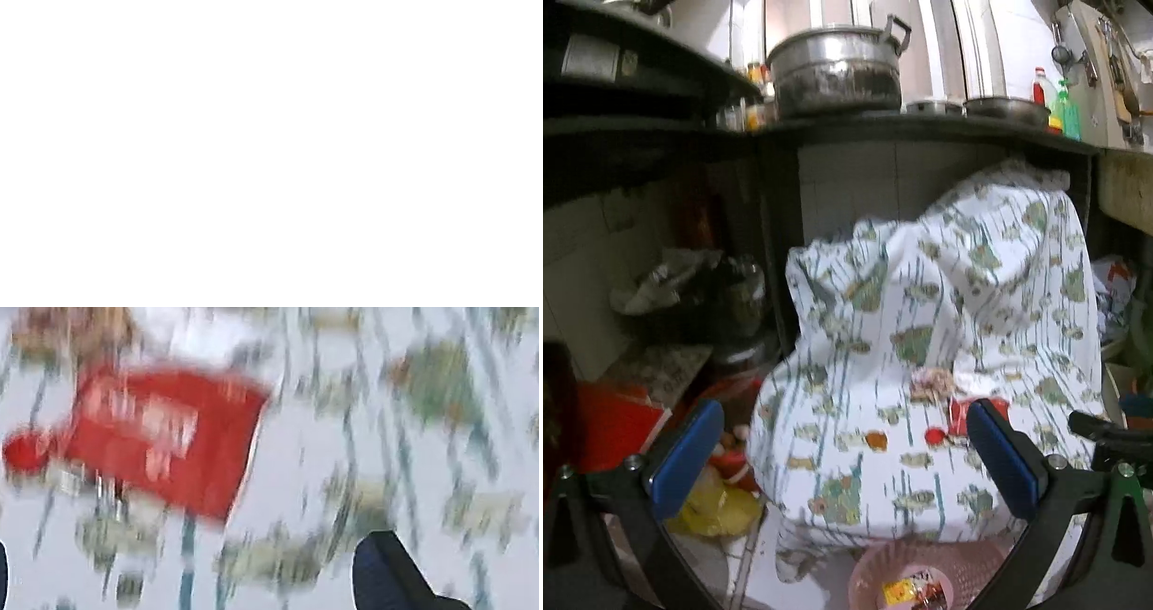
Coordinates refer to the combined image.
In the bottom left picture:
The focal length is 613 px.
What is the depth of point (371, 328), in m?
0.408
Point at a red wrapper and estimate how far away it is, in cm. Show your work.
Location: (168, 431)
Edge pixels: (77, 396), (249, 458)
Size in pixels = sqrt((249 - 77)^2 + (458 - 396)^2) = 183 px
Physical size: about 9.9 cm
Depth = focal length * physical size / size in pixels = 613 * 9.9 / 183 = 33.2 cm
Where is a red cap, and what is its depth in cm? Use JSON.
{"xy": [29, 451], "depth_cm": 34.5}
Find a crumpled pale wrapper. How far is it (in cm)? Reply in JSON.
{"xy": [79, 312], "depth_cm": 36.8}
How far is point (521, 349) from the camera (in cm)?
38.0
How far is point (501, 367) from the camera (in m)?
0.373
